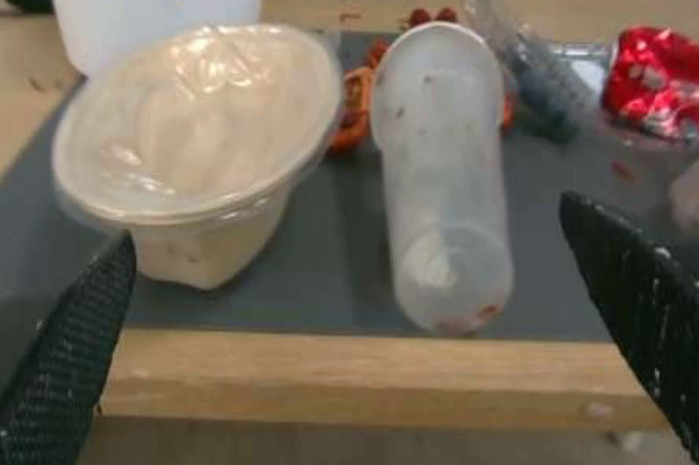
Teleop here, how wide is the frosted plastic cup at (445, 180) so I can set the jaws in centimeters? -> 6.3 cm
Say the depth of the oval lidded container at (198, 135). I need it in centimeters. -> 32.3 cm
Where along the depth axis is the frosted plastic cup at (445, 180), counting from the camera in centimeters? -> 25.2 cm
